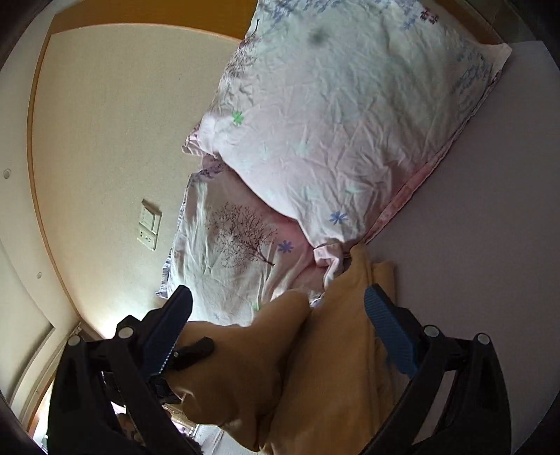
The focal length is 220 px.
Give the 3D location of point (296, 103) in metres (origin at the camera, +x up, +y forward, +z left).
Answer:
(0.148, 0.223, -0.021)

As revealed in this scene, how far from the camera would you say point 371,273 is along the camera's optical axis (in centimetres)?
23.2

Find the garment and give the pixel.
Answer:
(336, 366)

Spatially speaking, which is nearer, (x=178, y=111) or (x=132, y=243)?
(x=178, y=111)

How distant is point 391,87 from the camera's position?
0.174 metres

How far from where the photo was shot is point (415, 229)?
0.221m

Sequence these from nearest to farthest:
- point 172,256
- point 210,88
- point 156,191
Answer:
point 210,88
point 172,256
point 156,191

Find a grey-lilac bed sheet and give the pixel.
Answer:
(483, 223)

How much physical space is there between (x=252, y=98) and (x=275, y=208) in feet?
0.603

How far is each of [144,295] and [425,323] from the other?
3.510 feet

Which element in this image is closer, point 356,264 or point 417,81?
point 417,81

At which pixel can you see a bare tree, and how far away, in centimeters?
[241, 231], 38.2 centimeters

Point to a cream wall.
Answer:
(105, 123)

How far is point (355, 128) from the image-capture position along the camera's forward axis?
0.702 feet

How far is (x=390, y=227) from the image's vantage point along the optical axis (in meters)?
0.279

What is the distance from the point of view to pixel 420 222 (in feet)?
0.714

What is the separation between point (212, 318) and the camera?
45.2cm

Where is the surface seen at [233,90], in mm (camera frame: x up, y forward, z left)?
(206, 268, 68)

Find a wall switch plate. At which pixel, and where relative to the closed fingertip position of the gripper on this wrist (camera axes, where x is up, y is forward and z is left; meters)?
[148,223], offset (0.052, 0.481, 0.426)

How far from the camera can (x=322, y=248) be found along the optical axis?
0.336 metres

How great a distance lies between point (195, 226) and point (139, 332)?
0.367 m

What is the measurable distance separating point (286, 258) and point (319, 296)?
9.1cm
